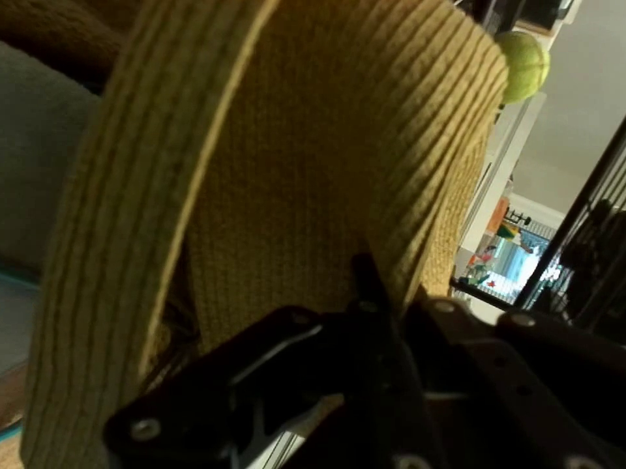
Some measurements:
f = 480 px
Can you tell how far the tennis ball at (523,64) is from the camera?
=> 42.9 centimetres
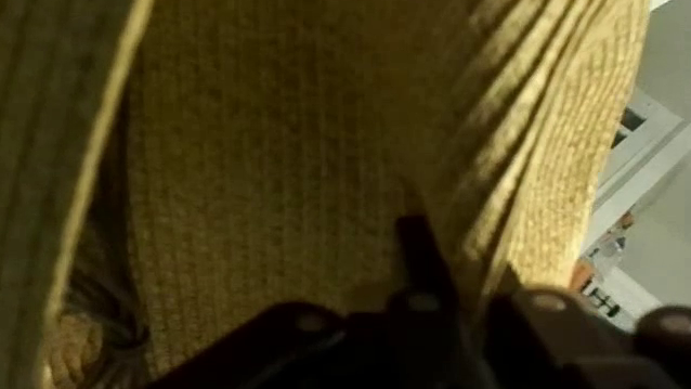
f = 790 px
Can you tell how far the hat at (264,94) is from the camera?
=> 14.6 centimetres
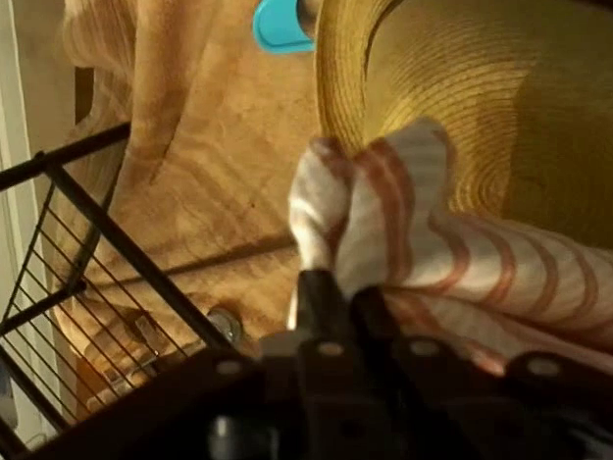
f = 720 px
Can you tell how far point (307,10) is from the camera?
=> 52.5 centimetres
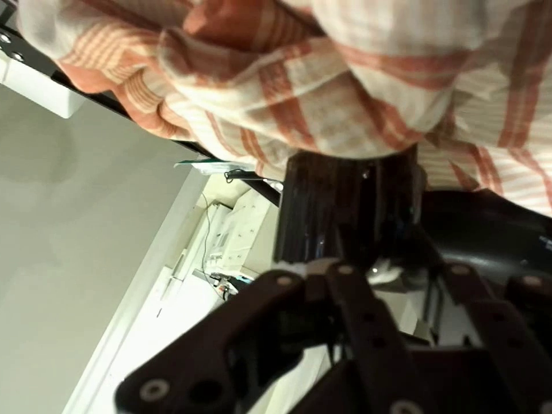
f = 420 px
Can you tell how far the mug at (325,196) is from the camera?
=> 17.3 centimetres
